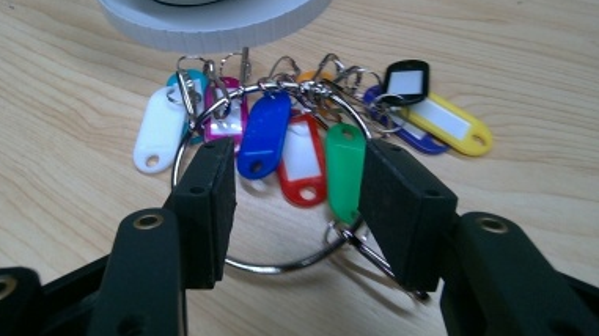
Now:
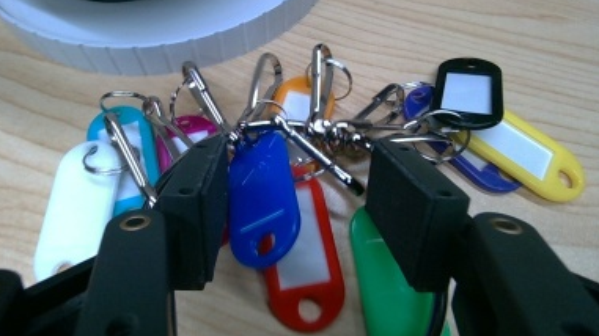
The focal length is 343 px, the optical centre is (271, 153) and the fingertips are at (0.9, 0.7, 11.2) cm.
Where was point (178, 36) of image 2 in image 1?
[228, 26]
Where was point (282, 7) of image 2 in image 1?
[298, 10]
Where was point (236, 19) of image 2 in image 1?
[267, 16]
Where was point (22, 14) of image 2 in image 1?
[127, 12]
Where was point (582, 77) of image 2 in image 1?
[513, 59]
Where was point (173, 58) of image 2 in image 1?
[224, 41]
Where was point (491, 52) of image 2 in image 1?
[447, 42]
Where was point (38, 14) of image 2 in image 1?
[137, 13]
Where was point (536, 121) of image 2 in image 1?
[476, 85]
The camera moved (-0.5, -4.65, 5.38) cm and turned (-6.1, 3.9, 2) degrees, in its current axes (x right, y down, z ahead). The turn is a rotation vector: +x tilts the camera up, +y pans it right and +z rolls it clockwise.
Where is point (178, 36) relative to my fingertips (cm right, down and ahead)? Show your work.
Same point in image 1: (228, 26)
Lens distortion: small
Corrected for the turn = (228, 26) rotated by (6.1, -3.9, -2) degrees = (196, -17)
Shift in y = -17 - 36 = -53 px
Pixels from centre = -17 - 153 = -170 px
Depth = (focal length · move down - pixels from centre · move ahead) / shift = (343 · (-4.65) - (-170) · 5.38) / (-53) = (-1594.95 - (-914.6)) / (-53) = -680.35 / (-53) = 12.8 cm
Right of the camera = (x - centre x) · depth / focal length = (178 - 271) · 12.8 / 343 = -3.5 cm
Down from the camera = (y - centre y) · depth / focal length = (36 - 153) · 12.8 / 343 = -4.4 cm
Offset = (right, down, depth) - fingertips = (-3.5, -4.4, 12.8) - (0.9, 0.7, 11.2) = (-4.4, -5.1, 1.6) cm
Would closing now pinch that exact spot? no
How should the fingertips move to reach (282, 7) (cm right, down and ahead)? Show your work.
Same point in image 1: (298, 10)
Lens distortion: small
Corrected for the turn = (298, 10) rotated by (6.1, -3.9, -2) degrees = (269, -35)
Shift in y = -35 - 7 = -42 px
Pixels from centre = -35 - 153 = -188 px
Depth = (focal length · move down - pixels from centre · move ahead) / shift = (343 · (-4.65) - (-188) · 5.38) / (-42) = (-1594.95 - (-1011.44)) / (-42) = -583.51 / (-42) = 13.9 cm
Right of the camera = (x - centre x) · depth / focal length = (282 - 271) · 13.9 / 343 = 0.4 cm
Down from the camera = (y - centre y) · depth / focal length = (7 - 153) · 13.9 / 343 = -5.9 cm
Offset = (right, down, depth) - fingertips = (0.4, -5.9, 13.9) - (0.9, 0.7, 11.2) = (-0.5, -6.6, 2.7) cm
Would closing now pinch that exact spot? no
